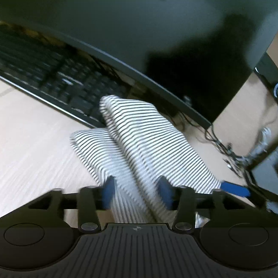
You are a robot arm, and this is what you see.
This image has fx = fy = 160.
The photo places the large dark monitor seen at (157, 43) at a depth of 9 inches.
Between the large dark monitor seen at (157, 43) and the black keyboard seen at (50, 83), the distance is 7 inches.
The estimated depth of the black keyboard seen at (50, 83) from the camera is 9 inches.
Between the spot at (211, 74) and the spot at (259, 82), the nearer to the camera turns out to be the spot at (211, 74).
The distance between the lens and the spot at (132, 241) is 2 inches.
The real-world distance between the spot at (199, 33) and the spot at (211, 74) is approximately 3 inches.
